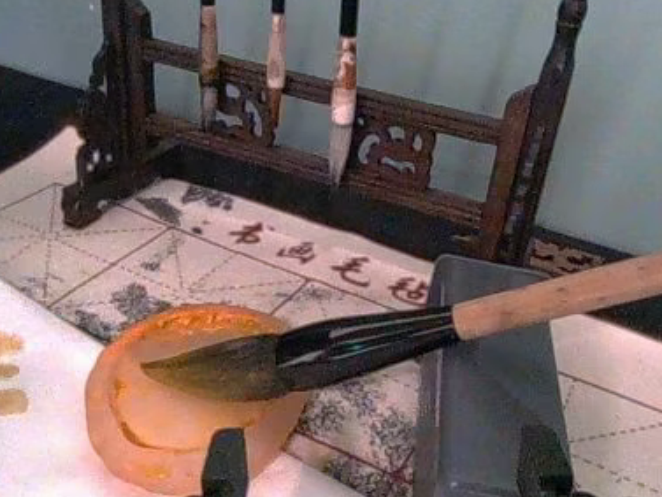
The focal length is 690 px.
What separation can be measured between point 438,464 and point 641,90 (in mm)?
291

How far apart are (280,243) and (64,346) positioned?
14.2 cm

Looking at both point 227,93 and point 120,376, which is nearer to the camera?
point 120,376

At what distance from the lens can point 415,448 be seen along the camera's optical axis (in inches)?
11.50

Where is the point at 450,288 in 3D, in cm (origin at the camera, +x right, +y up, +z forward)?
(4.9, -1.7, 28.5)

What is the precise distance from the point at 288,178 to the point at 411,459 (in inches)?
10.07

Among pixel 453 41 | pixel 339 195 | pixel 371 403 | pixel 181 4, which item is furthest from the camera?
pixel 181 4

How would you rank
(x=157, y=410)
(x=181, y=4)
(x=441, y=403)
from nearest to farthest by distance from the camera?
(x=441, y=403)
(x=157, y=410)
(x=181, y=4)

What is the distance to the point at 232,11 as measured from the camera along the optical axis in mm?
518

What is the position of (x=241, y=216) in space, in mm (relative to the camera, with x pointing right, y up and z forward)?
(-57, 21, 448)

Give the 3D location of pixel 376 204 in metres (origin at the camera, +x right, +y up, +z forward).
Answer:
(0.031, 0.030, 0.468)

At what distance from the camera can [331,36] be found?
0.487 meters

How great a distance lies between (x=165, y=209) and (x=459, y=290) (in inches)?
9.30

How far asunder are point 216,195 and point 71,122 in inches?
6.88

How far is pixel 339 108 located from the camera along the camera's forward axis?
34.8 centimetres

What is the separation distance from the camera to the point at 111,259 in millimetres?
404

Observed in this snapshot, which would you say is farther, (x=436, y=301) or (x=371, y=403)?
(x=371, y=403)

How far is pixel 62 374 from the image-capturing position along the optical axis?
1.042 ft

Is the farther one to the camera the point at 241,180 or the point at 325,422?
the point at 241,180

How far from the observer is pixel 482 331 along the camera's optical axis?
0.243 m

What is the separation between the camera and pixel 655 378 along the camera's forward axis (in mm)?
338

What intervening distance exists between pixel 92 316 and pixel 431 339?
19.2cm

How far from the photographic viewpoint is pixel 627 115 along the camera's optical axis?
41.1 centimetres
